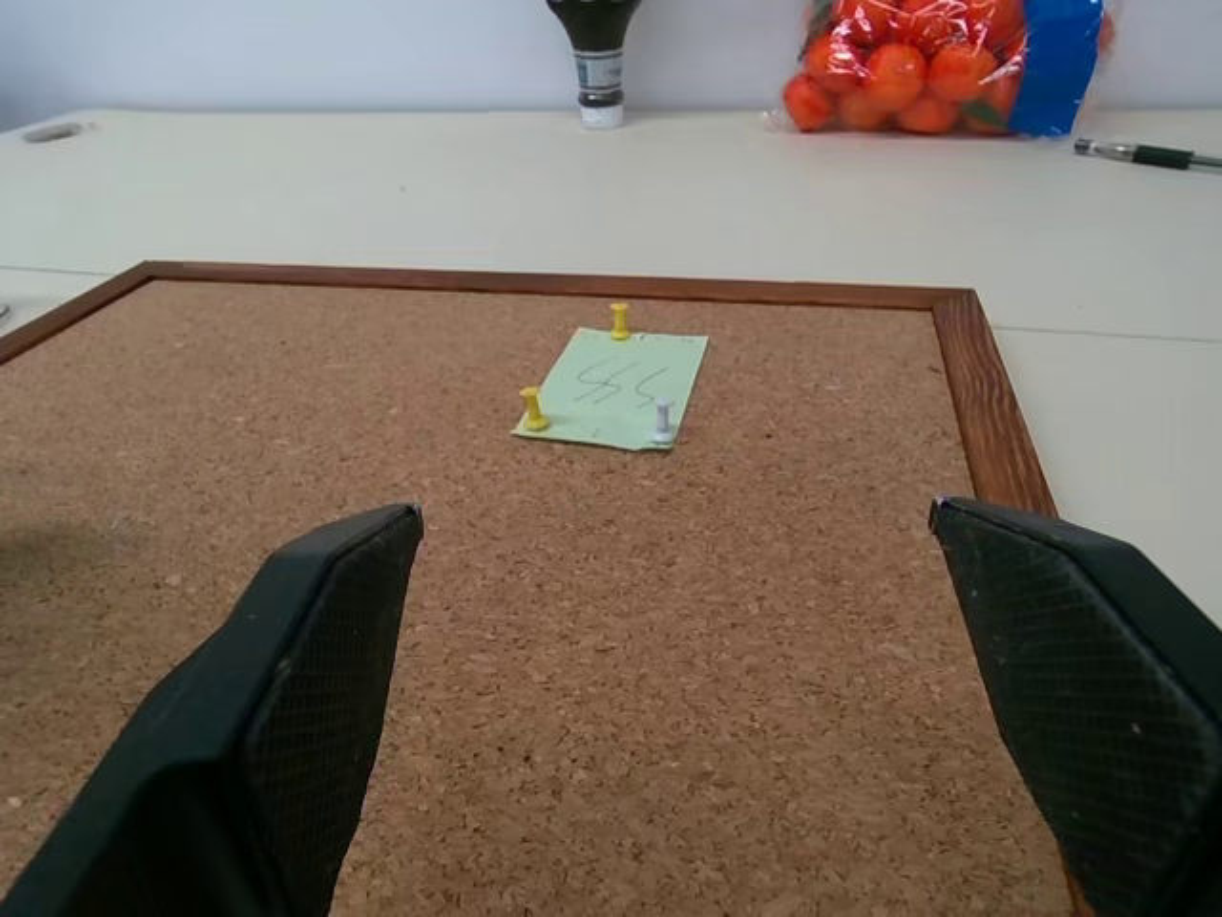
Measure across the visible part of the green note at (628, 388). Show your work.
Physical size: about 4.9 cm
Edges: (547, 379), (689, 396)
Size in pixels = sqrt((689 - 547)^2 + (396 - 379)^2) = 143 px
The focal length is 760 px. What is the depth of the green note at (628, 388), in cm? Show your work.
Distance = focal length * physical size / size in pixels = 760 * 4.9 / 143 = 26.0 cm
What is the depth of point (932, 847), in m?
0.123
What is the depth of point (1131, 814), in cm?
6.5
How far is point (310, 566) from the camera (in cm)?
7.6
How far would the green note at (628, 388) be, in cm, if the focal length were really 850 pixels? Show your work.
Distance = focal length * physical size / size in pixels = 850 * 4.9 / 143 = 29.1 cm
